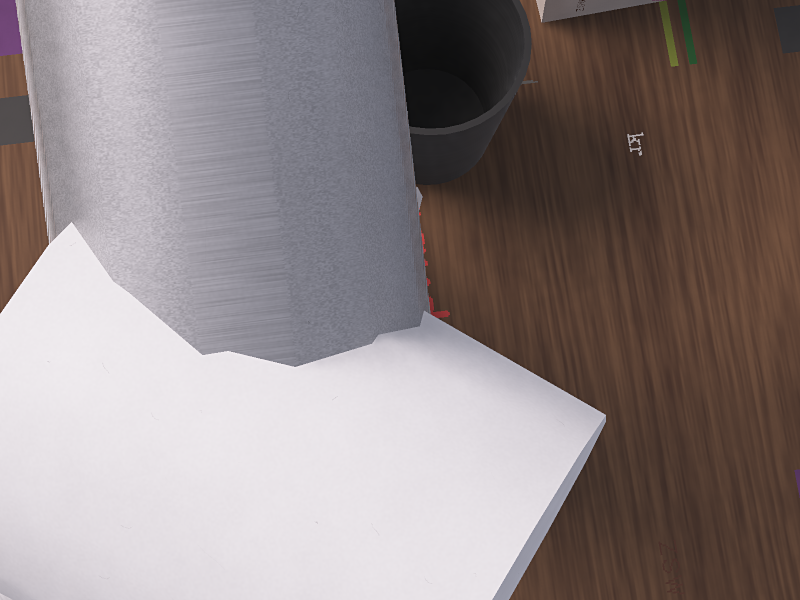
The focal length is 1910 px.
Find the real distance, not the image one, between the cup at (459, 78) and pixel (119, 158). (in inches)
23 inches

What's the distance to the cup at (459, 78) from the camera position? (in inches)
36 inches

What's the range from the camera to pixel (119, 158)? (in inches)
14 inches

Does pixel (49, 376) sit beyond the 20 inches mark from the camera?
no

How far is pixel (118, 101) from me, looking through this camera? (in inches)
14 inches

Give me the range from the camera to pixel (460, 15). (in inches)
34 inches

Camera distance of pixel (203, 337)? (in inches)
14 inches

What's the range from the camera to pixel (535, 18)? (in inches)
36 inches

